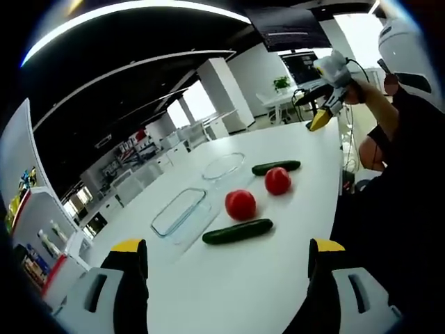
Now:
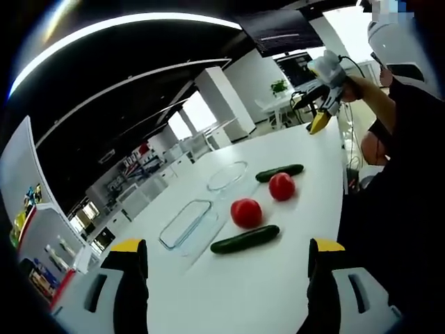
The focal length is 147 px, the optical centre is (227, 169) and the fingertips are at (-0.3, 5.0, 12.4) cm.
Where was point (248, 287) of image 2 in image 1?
[239, 280]
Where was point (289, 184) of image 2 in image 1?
[285, 179]
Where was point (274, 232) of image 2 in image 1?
[267, 225]
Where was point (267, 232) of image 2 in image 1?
[260, 225]
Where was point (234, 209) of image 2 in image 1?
[229, 200]
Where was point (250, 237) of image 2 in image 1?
[243, 229]
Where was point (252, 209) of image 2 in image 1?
[246, 201]
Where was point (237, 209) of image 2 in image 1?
[231, 200]
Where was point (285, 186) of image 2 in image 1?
[281, 180]
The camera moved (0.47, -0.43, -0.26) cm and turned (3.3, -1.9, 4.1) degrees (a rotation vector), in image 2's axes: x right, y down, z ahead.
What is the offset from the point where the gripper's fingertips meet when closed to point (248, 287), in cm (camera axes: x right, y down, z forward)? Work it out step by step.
Same point in image 1: (239, 280)
Lens distortion: too large to triangulate
Depth ≈ 19.5 cm
Right of the camera ≈ 3.7 cm
Down from the camera ≈ 20.7 cm
Offset = (right, down, depth) - fingertips = (3.7, 20.7, 19.5) - (-0.3, 5.0, 12.4) = (4.0, 15.7, 7.1) cm
If I closed now, would that point be between the fingertips? no
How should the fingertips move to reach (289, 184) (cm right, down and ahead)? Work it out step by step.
Same point in image 1: (285, 179)
Lens distortion: small
Without the rotation = (285, 179) rotated by (-3.3, 1.9, -4.1) degrees = (292, 183)
Shift in x = 292 - 289 = 3 px, too small to triangulate
Depth ≈ 32.8 cm
Right of the camera ≈ 14.8 cm
Down from the camera ≈ 3.5 cm
Offset = (right, down, depth) - fingertips = (14.8, 3.5, 32.8) - (-0.3, 5.0, 12.4) = (15.1, -1.5, 20.4) cm
If I closed now, would that point be between the fingertips? no
